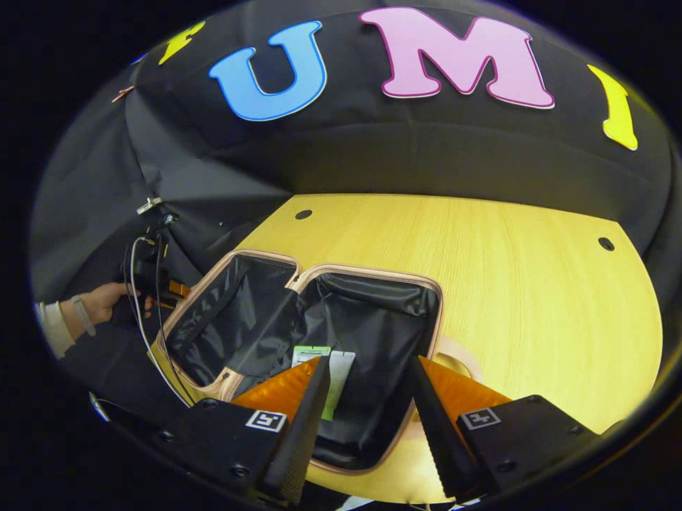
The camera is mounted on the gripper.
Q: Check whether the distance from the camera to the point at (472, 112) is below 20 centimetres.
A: no
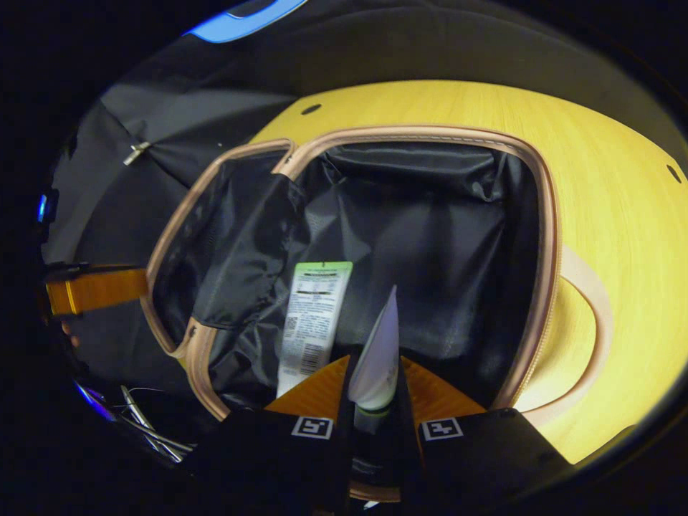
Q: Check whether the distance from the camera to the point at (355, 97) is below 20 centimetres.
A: no
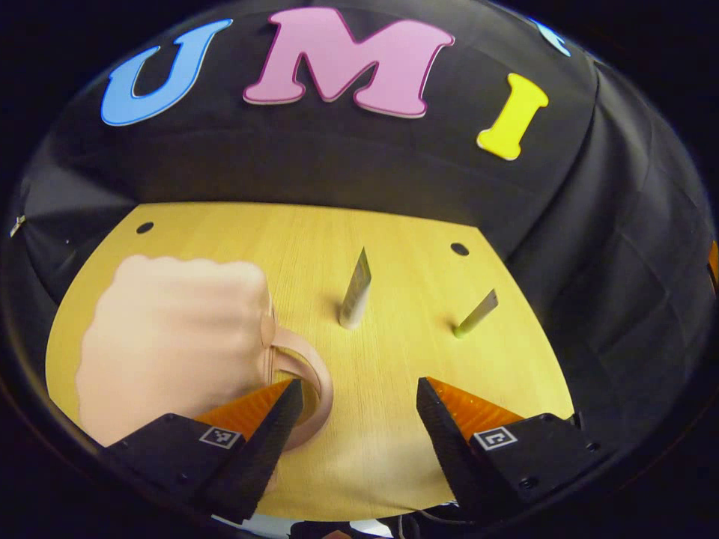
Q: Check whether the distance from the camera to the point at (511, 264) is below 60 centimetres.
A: no
